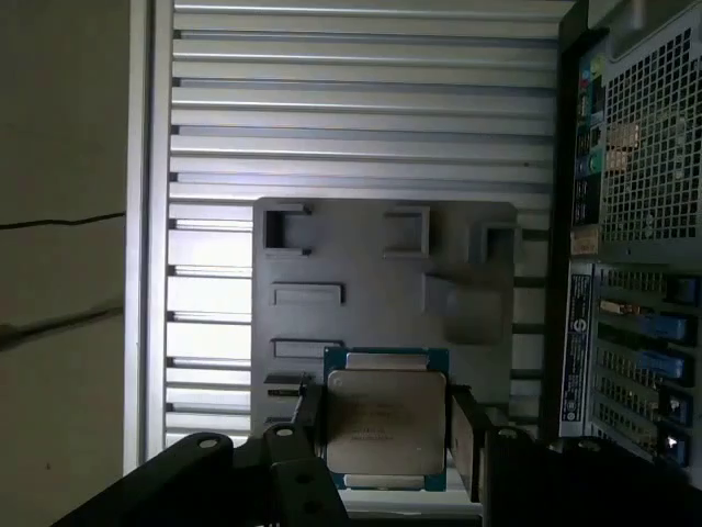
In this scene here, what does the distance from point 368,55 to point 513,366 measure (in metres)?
0.289

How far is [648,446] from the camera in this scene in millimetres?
269

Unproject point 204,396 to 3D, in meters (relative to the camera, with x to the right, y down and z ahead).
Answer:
(-0.128, 0.111, 0.374)

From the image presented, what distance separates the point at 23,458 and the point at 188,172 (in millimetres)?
1345

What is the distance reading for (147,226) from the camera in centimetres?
37.1

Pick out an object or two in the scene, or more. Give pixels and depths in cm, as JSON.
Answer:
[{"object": "cpu", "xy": [384, 417], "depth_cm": 15.5}, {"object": "case", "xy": [636, 220], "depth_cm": 26.4}, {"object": "fixture", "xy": [362, 276], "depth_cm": 36.1}]

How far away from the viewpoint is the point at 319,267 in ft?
1.183

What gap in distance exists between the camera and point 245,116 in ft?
1.194

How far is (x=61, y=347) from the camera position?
1.214 metres

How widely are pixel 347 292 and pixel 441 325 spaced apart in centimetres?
8.3

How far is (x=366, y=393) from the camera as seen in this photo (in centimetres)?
15.5

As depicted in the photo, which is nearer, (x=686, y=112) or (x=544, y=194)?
(x=686, y=112)

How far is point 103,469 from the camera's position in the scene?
1.234 meters

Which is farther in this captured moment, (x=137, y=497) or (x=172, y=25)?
(x=172, y=25)

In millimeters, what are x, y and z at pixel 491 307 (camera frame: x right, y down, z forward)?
(116, 33, 361)

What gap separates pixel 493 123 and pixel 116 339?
47.18 inches

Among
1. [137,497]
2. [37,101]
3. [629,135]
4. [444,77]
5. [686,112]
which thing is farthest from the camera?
[37,101]

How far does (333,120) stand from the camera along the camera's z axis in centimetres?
36.3
